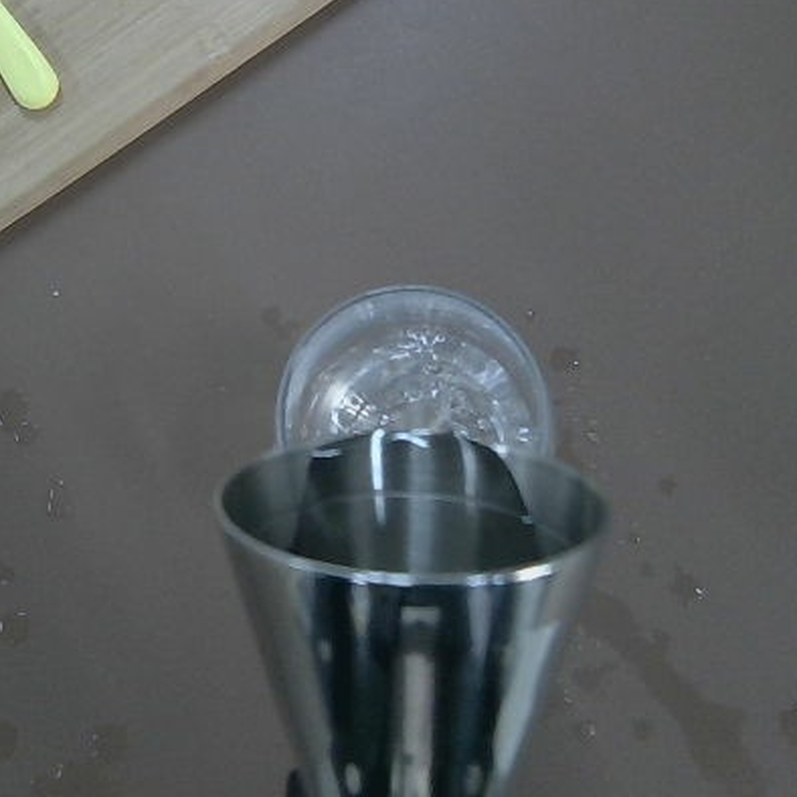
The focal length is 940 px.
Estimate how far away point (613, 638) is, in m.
0.38
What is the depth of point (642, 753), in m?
0.37
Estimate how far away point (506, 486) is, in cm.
25.0
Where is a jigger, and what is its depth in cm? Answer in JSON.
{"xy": [383, 674], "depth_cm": 20.1}
